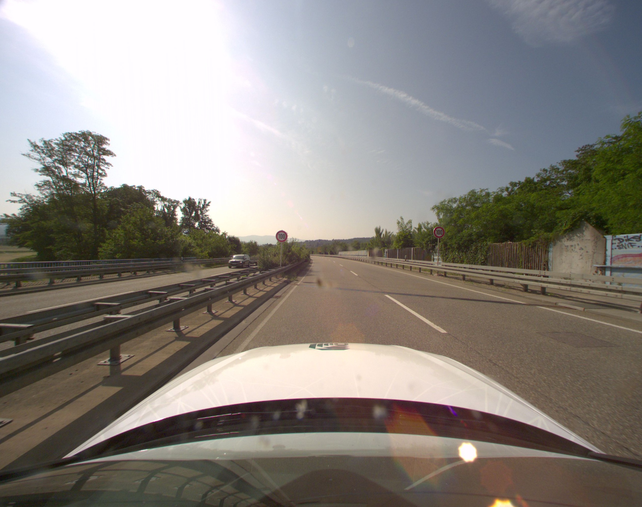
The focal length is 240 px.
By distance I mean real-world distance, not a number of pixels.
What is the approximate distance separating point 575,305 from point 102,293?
1730cm

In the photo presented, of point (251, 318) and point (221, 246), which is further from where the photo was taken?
point (221, 246)

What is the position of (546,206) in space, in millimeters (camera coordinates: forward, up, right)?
(17030, 3181, 15655)

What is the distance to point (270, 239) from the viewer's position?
51.1 ft

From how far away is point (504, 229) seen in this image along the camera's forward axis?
1691 centimetres

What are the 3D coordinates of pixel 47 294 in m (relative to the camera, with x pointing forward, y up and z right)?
(10.39, -1.83, -12.03)

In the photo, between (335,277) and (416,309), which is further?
(335,277)

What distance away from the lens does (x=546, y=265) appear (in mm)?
11154

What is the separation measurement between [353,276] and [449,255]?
8.89m

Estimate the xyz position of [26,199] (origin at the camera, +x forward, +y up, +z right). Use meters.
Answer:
(59.86, 13.00, -74.48)

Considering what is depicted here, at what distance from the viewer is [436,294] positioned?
29.1 feet

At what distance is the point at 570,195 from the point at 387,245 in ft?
80.9

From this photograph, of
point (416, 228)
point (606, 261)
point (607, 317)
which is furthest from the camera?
point (416, 228)

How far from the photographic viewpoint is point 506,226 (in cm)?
1574

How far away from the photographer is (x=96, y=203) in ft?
153

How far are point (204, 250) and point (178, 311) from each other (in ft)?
115

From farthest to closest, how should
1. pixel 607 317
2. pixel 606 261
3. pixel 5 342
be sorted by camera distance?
1. pixel 606 261
2. pixel 607 317
3. pixel 5 342

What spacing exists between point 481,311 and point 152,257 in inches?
1054

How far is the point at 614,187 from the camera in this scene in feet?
30.4

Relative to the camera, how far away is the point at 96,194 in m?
46.6

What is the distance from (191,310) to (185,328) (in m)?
0.55

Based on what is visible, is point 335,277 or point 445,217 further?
point 445,217

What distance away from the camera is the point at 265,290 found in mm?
9776
